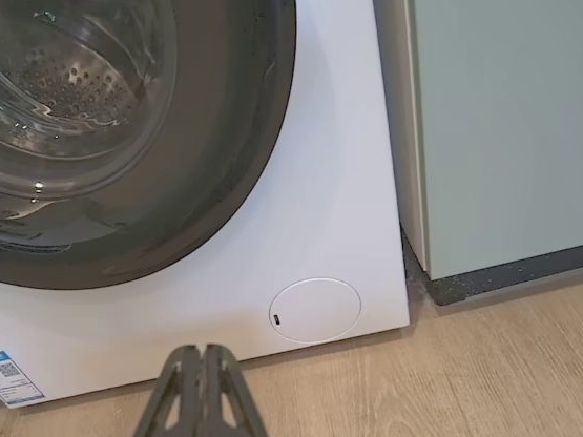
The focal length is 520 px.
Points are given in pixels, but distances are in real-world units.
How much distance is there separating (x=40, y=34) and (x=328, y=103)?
0.27 metres

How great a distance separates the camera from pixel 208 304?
24.75 inches

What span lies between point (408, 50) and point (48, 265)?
1.375 ft

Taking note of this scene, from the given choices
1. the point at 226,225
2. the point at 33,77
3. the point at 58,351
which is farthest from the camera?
the point at 58,351

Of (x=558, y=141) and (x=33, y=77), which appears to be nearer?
(x=33, y=77)

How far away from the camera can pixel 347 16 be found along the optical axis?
47.4cm

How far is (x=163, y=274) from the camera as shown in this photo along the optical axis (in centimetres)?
59.4

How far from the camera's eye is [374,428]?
612 mm

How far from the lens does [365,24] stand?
0.48 m

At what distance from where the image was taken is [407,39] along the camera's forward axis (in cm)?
50.7

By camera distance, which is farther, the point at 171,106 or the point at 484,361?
the point at 484,361

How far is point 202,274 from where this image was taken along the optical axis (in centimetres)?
60.2

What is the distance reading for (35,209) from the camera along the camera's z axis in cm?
52.1

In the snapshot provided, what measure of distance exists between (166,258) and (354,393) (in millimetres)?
300

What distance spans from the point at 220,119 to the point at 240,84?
0.04 m

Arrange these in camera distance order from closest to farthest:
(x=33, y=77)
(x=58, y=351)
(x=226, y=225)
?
(x=33, y=77) < (x=226, y=225) < (x=58, y=351)

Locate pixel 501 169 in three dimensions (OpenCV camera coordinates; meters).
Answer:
(0.215, -0.049, 0.597)

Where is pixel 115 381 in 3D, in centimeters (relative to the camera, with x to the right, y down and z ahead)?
(-25.3, 23.6, 70.0)

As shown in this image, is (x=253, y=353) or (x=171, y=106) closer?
(x=171, y=106)

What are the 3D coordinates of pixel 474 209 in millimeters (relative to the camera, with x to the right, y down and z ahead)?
(197, -7, 620)

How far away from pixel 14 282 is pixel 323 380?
1.333ft

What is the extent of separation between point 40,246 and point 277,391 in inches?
14.12

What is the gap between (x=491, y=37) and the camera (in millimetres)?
517
